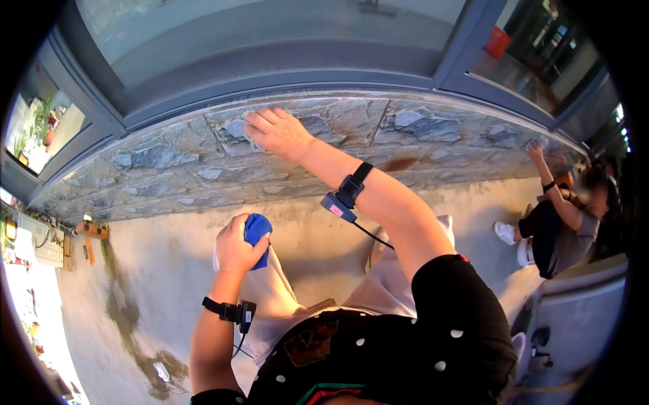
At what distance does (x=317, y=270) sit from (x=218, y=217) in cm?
51.9

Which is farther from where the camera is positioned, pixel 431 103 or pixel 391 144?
pixel 391 144

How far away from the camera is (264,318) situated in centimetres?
40.2

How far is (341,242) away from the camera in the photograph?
899 millimetres

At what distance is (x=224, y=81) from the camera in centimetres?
32.3

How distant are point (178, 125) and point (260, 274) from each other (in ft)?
1.267

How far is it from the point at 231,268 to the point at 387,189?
328 mm

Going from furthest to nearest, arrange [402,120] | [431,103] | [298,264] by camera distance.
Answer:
[298,264], [402,120], [431,103]

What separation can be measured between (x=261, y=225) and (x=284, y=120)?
21.1 cm

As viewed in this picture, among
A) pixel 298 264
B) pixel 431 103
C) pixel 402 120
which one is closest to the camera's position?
pixel 431 103

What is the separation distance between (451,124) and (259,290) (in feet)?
2.204

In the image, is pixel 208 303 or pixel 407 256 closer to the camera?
pixel 407 256

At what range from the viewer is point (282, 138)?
0.367 m

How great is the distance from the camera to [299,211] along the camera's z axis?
3.048 feet

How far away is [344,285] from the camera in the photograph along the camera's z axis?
0.851 meters

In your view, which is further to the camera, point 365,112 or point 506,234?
point 506,234

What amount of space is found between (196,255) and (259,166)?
0.581 m

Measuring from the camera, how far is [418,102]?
0.398 metres

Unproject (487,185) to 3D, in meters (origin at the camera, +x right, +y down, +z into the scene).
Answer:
(1.129, -0.127, 1.036)

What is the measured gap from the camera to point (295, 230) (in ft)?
2.997

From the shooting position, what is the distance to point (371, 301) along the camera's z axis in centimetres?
48.3

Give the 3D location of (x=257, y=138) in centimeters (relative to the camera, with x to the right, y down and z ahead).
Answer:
(-11.5, -12.8, 37.7)

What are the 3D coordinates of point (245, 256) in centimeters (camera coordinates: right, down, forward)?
(-14.5, 10.5, 39.4)
